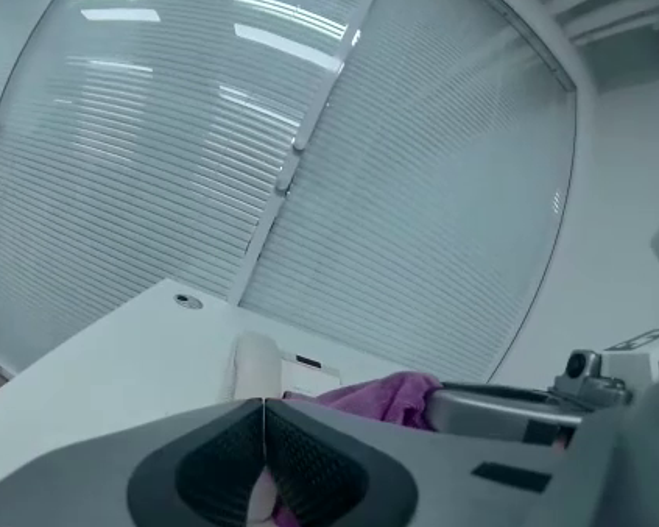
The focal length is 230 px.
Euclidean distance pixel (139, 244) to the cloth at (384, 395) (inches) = 25.6
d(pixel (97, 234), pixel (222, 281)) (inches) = 15.4
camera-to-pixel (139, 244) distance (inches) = 19.3
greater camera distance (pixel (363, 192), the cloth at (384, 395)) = pixel (363, 192)
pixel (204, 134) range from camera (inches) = 19.7
